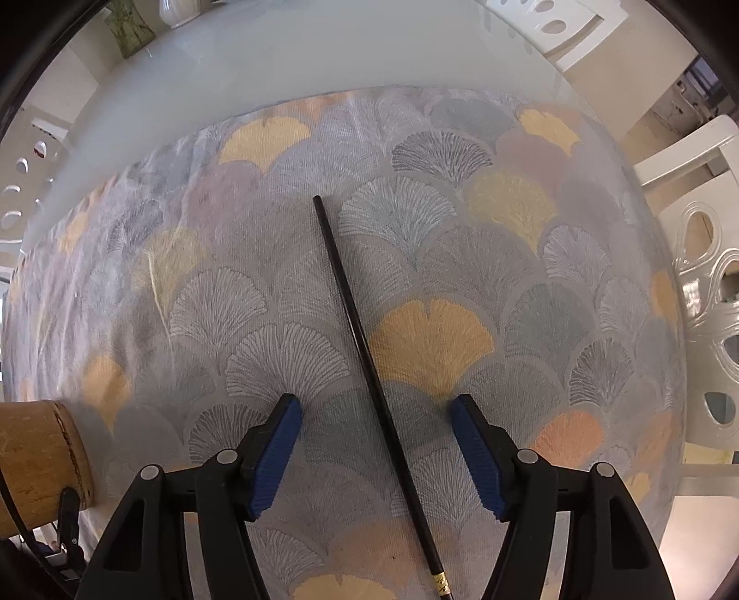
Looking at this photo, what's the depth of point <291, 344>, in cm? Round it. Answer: 12 centimetres
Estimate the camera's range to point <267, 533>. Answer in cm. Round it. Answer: 11 centimetres
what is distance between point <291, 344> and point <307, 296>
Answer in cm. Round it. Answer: 2 centimetres
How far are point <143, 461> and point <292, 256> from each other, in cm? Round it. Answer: 15 centimetres
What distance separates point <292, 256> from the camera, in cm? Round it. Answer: 13 centimetres
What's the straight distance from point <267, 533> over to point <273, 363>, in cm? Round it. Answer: 9 centimetres
